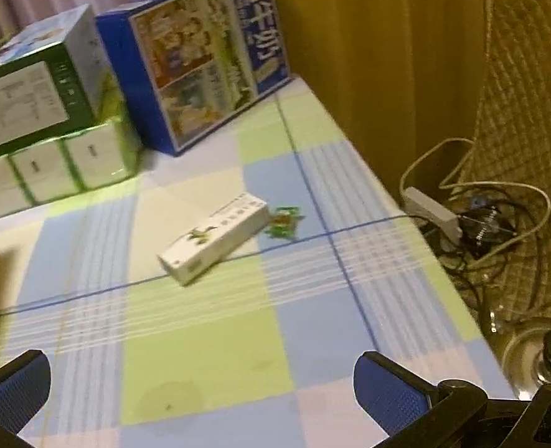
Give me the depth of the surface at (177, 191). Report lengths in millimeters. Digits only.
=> 612
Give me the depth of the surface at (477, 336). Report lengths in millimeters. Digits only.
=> 370
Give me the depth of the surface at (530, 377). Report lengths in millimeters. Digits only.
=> 478
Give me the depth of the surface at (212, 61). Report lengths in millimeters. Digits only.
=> 672
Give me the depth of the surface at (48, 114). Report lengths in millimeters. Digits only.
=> 572
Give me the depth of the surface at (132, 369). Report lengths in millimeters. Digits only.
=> 400
